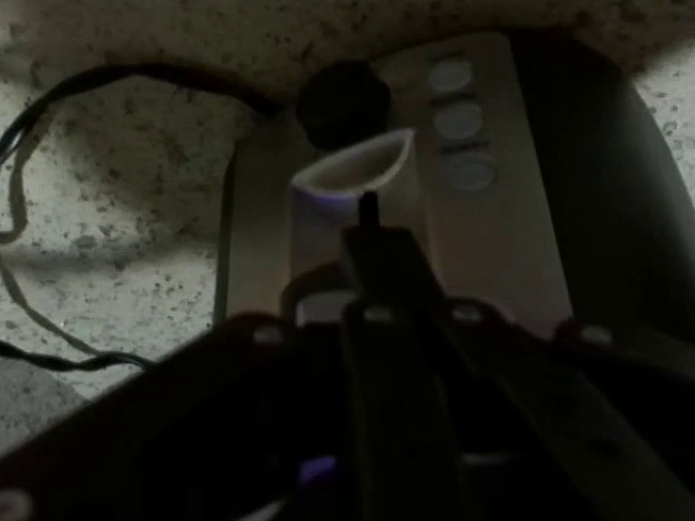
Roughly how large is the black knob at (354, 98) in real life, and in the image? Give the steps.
Physical span ≈ 2.8 cm
Opposite edges: (301, 125), (385, 83)
Apparent span = √((385 - 301)² + (125 - 83)²) = 94 px
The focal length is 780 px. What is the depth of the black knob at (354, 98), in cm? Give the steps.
Distance from the camera = focal length × physical span / apparent span = 780 × 2.8 / 94 = 23.2 cm
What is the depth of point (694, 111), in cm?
28.4
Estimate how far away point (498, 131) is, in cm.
21.5
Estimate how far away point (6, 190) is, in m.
0.339
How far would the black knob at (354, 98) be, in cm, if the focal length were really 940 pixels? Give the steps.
Distance from the camera = focal length × physical span / apparent span = 940 × 2.8 / 94 = 28.0 cm
